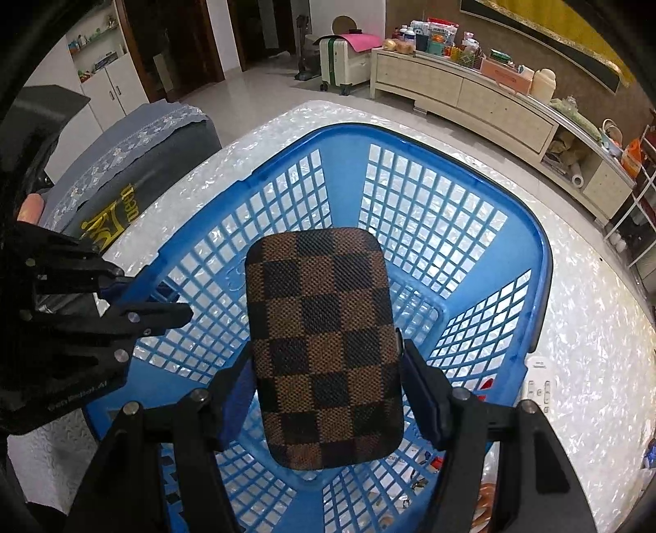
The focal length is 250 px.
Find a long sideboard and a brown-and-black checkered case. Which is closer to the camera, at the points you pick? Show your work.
Long sideboard: pixel (492, 103), depth ≈ 87.7 cm
Brown-and-black checkered case: pixel (323, 349), depth ≈ 9.5 cm
Compare the depths: 9.5 < 87.7
Answer: brown-and-black checkered case
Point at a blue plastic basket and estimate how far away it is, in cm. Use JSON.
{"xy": [541, 267], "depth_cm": 10.2}
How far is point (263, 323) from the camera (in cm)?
9.6
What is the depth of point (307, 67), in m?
1.575
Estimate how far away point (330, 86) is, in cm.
142.0
